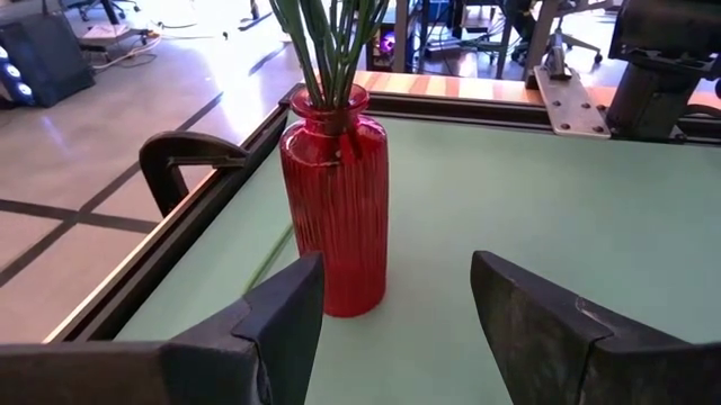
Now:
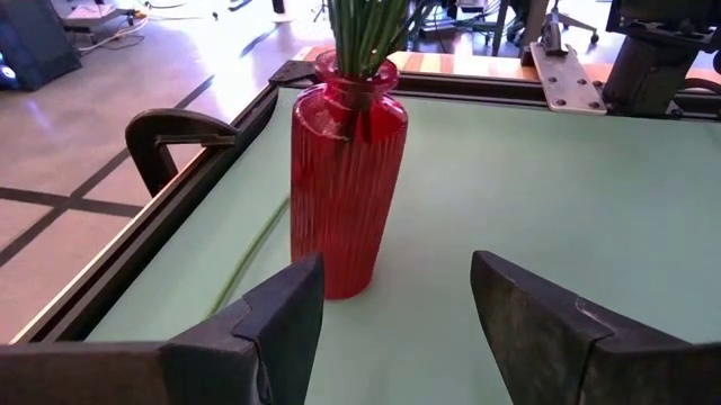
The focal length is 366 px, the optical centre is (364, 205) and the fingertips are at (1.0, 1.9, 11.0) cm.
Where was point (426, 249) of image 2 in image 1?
[432, 265]
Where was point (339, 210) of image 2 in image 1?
[339, 230]
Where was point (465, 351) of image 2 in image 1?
[472, 365]
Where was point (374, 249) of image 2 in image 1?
[382, 267]
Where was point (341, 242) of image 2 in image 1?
[351, 262]
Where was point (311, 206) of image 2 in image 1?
[311, 227]
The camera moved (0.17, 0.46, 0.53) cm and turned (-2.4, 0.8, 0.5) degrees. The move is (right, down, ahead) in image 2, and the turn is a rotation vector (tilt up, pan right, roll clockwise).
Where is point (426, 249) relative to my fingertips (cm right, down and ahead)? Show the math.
In image 1: (432, 265)
Lens distortion: small
Corrected for the turn = (432, 265) rotated by (2.4, -0.8, -0.5) degrees = (427, 249)
Parallax in x = 427 - 426 = 1 px, too small to triangulate
Estimated depth ~ 24.3 cm
Right of the camera = (x - centre x) * depth / focal length = (426 - 364) * 24.3 / 366 = 4.1 cm
Down from the camera = (y - centre y) * depth / focal length = (249 - 205) * 24.3 / 366 = 2.9 cm
Offset = (right, down, depth) - fingertips = (4.1, 2.9, 24.3) - (1.0, 1.9, 11.0) = (3.1, 1.0, 13.3) cm
Between the fingers? no
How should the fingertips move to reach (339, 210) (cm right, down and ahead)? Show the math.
In image 1: (339, 230)
Lens distortion: small
Corrected for the turn = (339, 230) rotated by (2.4, -0.8, -0.5) degrees = (334, 215)
Parallax in x = 334 - 339 = -5 px, too small to triangulate
Estimated depth ~ 17.3 cm
Right of the camera = (x - centre x) * depth / focal length = (339 - 364) * 17.3 / 366 = -1.2 cm
Down from the camera = (y - centre y) * depth / focal length = (210 - 205) * 17.3 / 366 = 0.2 cm
Offset = (right, down, depth) - fingertips = (-1.2, 0.2, 17.3) - (1.0, 1.9, 11.0) = (-2.2, -1.7, 6.3) cm
Between the fingers? no
